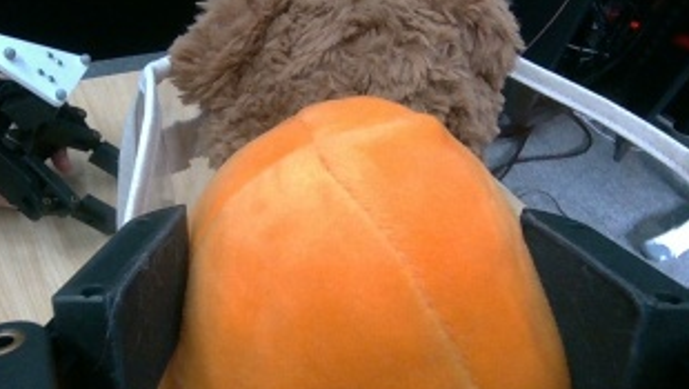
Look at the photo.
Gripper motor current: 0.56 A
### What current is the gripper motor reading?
The gripper motor current reads 0.56 A.

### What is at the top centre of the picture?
It is something covered in fluffy brown fur, like a plush toy.

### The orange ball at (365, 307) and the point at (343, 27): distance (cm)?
13.1 cm

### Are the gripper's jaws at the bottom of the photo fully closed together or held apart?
Held apart

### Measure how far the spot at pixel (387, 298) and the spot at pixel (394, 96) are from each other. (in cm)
11.6 cm

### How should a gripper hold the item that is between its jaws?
Gently, with a light squeeze

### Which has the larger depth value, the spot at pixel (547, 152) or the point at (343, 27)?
the spot at pixel (547, 152)

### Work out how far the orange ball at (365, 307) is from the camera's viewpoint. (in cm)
7.4 cm

